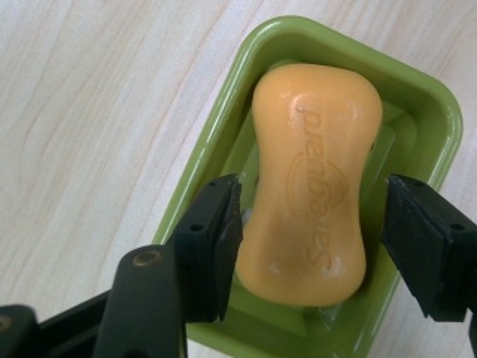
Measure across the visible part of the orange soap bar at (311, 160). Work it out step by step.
Actual size ≈ 8.5 cm
Edge pixels: (296, 304), (322, 65)
Apparent size = √((322 − 296)² + (304 − 65)²) = 240 px
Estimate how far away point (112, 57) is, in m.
0.153
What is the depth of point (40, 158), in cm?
15.2
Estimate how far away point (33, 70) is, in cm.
15.2
